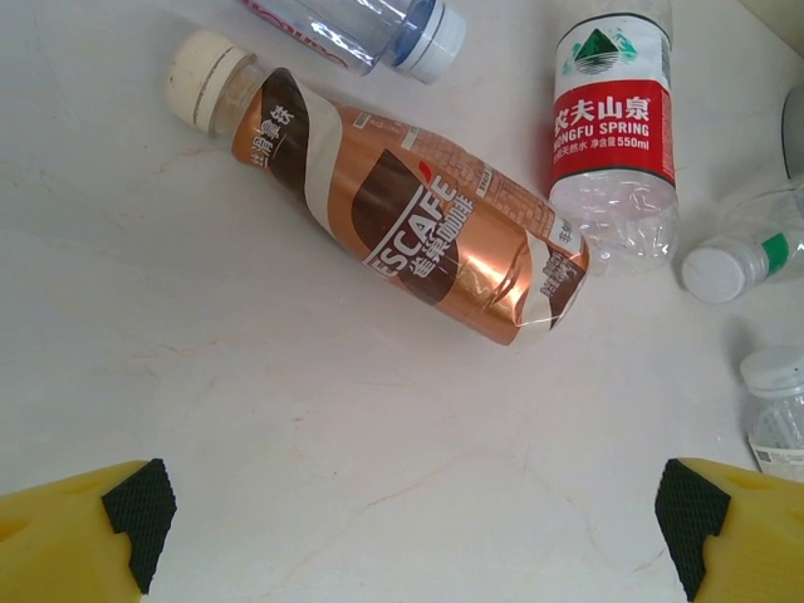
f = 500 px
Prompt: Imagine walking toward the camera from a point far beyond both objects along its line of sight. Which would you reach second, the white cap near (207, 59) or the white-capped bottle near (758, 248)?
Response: The white cap.

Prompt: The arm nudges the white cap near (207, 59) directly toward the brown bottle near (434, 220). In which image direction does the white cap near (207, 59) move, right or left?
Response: Right.

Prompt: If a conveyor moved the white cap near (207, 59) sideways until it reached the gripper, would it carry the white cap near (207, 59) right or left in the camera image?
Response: Right.

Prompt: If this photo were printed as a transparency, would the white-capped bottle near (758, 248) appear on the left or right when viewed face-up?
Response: Right.

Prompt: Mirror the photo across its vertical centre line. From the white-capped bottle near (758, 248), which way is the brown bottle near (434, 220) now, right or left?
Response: Right.

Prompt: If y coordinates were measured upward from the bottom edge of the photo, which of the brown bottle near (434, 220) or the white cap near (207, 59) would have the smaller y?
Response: The brown bottle.

